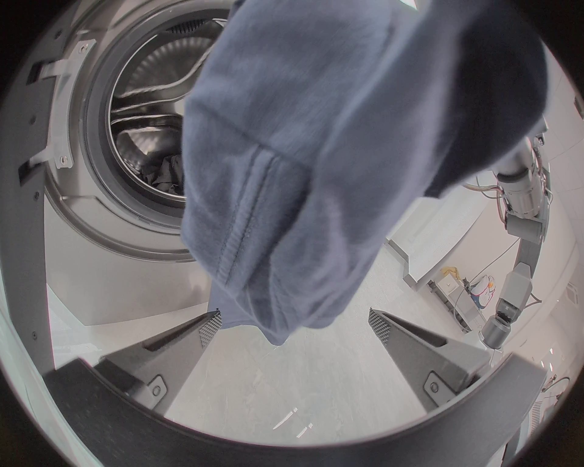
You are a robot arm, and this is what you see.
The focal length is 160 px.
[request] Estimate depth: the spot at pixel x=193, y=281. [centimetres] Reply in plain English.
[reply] The spot at pixel x=193, y=281 sits 31.5 cm from the camera.
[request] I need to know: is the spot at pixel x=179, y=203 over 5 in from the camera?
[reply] yes
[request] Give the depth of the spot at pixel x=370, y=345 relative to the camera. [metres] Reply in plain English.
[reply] The spot at pixel x=370, y=345 has a depth from the camera of 0.592 m.
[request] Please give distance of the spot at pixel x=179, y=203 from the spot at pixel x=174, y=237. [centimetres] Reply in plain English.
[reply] The spot at pixel x=179, y=203 and the spot at pixel x=174, y=237 are 6.2 cm apart.
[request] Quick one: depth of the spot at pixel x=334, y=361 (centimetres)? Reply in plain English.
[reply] The spot at pixel x=334, y=361 sits 46.3 cm from the camera.
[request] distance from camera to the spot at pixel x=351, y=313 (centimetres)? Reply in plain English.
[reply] The camera sees the spot at pixel x=351, y=313 at a depth of 71.1 cm.
